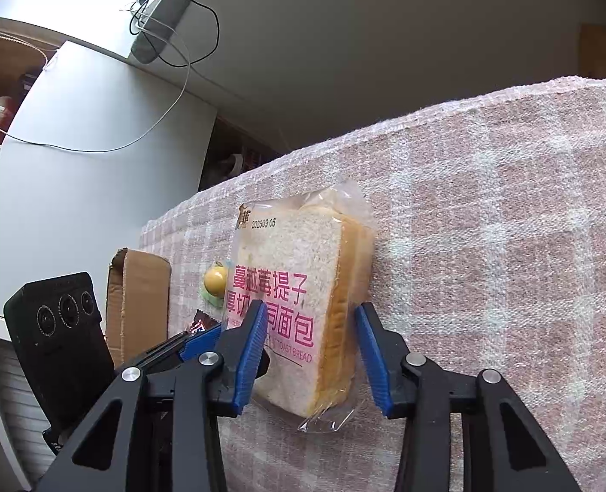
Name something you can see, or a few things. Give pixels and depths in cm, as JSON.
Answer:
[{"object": "cardboard box", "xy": [137, 306], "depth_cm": 25.9}, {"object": "bench", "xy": [521, 228], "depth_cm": 9.2}]

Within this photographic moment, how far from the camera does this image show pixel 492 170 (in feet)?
0.35

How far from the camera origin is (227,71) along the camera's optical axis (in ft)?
1.62

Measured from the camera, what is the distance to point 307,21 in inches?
14.12

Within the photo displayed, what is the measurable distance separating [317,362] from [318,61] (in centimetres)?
56.3

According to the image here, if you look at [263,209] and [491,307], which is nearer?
[491,307]

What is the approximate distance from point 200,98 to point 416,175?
682 millimetres

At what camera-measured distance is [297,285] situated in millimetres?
113

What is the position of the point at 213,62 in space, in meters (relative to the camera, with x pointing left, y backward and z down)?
(0.203, -0.463, -0.410)

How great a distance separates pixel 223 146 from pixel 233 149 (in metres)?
0.03

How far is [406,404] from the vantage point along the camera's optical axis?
61 millimetres

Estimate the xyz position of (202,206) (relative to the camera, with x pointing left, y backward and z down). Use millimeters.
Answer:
(115, -285, -45)

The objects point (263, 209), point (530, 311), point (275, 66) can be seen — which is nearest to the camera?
point (530, 311)

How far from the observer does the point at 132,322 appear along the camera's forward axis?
0.813 ft

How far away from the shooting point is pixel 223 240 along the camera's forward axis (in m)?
0.24

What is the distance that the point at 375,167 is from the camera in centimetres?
15.2

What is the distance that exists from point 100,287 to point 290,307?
495mm

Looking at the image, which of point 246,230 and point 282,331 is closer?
point 282,331
